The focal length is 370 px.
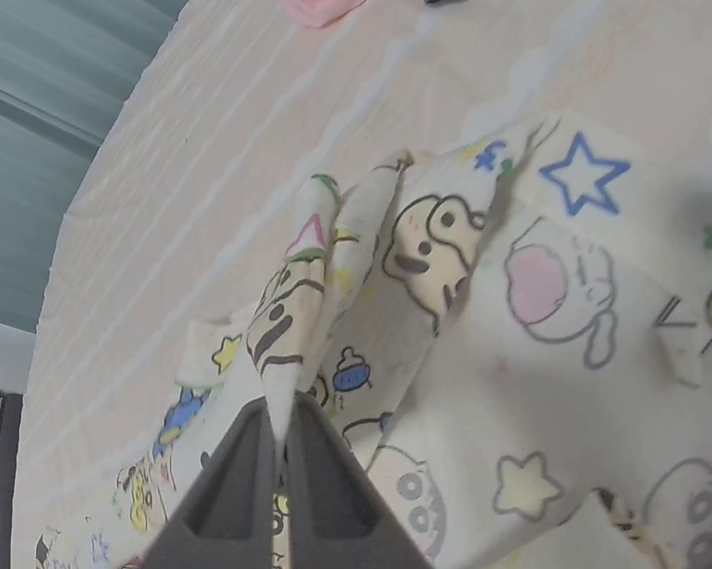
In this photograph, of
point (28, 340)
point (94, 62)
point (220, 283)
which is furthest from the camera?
point (28, 340)

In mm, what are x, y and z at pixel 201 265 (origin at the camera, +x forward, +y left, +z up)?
(262, 116, 12)

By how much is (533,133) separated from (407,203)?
0.05 metres

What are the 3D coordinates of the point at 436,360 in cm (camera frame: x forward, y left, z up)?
(12.8, -2.8, -2.6)

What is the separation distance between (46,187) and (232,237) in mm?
1660

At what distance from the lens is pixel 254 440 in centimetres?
7.4

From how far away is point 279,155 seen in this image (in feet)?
0.76

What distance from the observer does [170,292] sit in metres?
0.29

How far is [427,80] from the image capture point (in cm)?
16.6

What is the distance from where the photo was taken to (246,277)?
22.0cm

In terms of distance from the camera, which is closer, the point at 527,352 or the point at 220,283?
the point at 527,352

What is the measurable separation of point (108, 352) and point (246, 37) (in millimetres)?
401

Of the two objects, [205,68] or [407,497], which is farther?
[205,68]

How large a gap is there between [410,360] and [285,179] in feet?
0.47

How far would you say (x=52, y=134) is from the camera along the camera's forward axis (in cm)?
107.4

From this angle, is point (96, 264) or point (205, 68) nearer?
point (205, 68)

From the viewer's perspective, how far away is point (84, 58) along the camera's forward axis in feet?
3.05

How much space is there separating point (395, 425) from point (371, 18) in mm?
235

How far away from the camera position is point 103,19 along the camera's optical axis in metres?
0.86

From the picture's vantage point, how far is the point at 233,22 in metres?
0.40

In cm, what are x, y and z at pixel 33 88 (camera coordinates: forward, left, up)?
(90.6, 121.4, 71.2)

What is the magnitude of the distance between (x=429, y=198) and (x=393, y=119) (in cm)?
7.3

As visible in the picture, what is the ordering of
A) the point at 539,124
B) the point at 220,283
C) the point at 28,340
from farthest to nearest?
the point at 28,340 > the point at 220,283 > the point at 539,124
